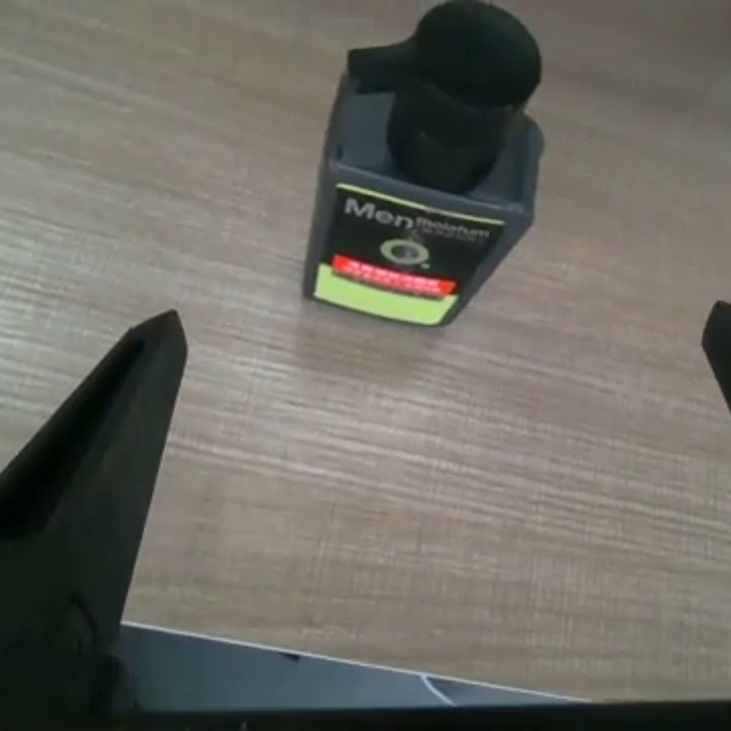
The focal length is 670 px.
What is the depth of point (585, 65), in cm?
34.8
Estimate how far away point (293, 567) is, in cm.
24.9
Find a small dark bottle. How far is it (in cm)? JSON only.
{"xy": [425, 195], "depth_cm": 18.2}
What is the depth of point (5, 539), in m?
0.074
